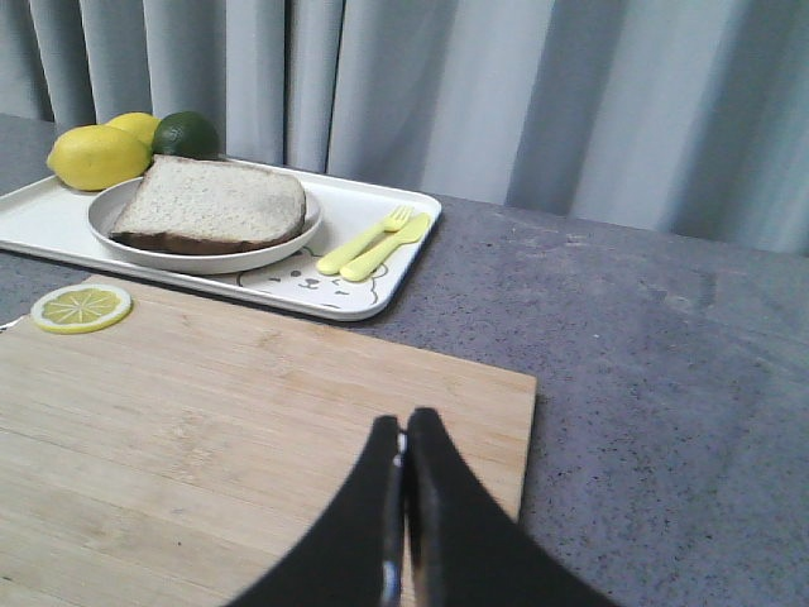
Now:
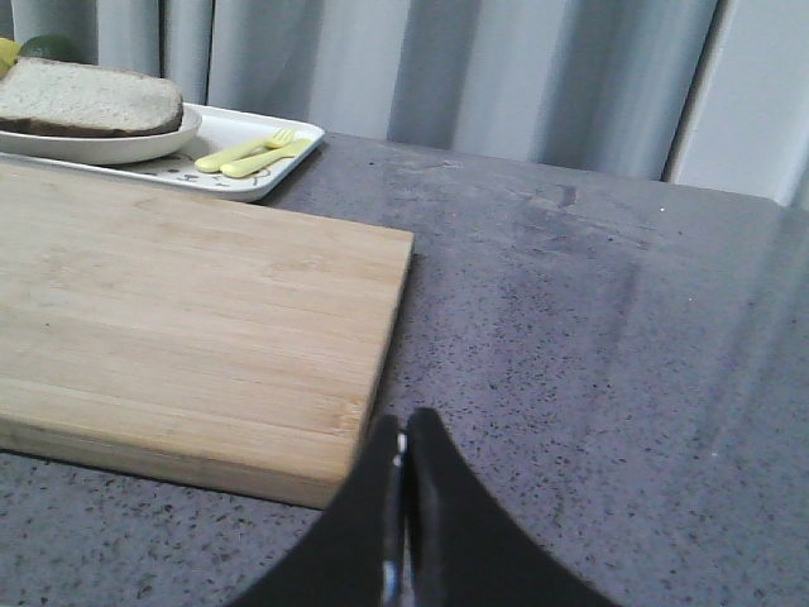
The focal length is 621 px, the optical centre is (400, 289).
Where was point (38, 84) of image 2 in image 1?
[173, 188]
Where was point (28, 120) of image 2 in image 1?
[164, 234]
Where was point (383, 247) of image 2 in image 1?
[504, 404]
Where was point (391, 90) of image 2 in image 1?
[512, 154]
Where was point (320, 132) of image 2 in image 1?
[438, 206]
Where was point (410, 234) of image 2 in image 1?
[531, 380]
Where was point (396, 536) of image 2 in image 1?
on the gripper
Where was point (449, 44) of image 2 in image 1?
[577, 104]
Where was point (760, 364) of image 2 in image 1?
out of view
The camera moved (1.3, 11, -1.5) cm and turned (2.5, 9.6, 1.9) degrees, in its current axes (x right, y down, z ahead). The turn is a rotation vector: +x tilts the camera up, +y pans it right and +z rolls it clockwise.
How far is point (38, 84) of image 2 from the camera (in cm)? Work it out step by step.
Match in image 1: (173, 188)
Lens distortion: small
Without the rotation = (173, 188) rotated by (-2.5, -9.6, -1.9) degrees = (45, 219)
Parallax in y = 219 − 84 = 135 px
Pixels from centre = 219 − 289 = -70 px
Depth = (focal length × move down − pixels from centre × move ahead) / parallax = (621 × 11 − (-70) × (-1.5)) / 135 = (6831 − 105) / 135 = 6726 / 135 = 49.8 cm
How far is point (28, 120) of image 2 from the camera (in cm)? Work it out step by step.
Match in image 1: (164, 234)
Lens distortion: small
Without the rotation = (164, 234) rotated by (-2.5, -9.6, -1.9) degrees = (35, 268)
Parallax in y = 268 − 120 = 148 px
Pixels from centre = 268 − 289 = -21 px
Depth = (focal length × move down − pixels from centre × move ahead) / parallax = (621 × 11 − (-21) × (-1.5)) / 148 = (6831 − 31.5) / 148 = 6799.5 / 148 = 45.9 cm
